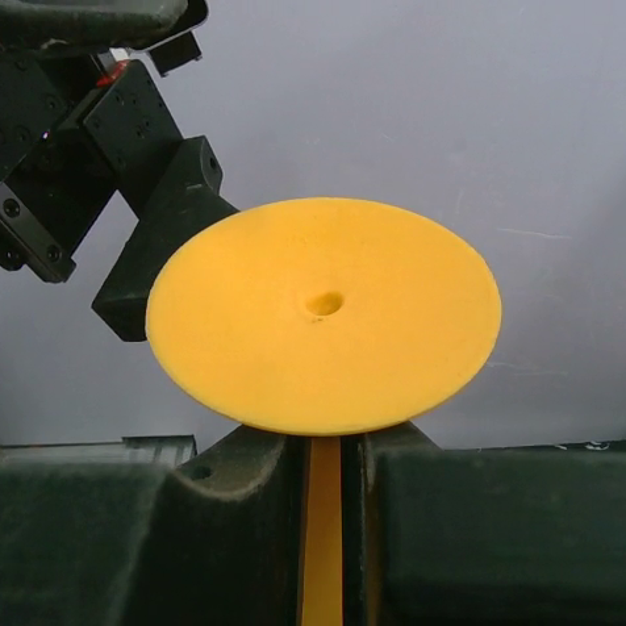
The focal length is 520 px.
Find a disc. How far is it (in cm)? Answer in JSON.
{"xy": [305, 316], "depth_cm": 10.9}
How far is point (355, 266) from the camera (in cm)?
11.9
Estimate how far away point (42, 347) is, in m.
0.616
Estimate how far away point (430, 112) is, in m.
0.518
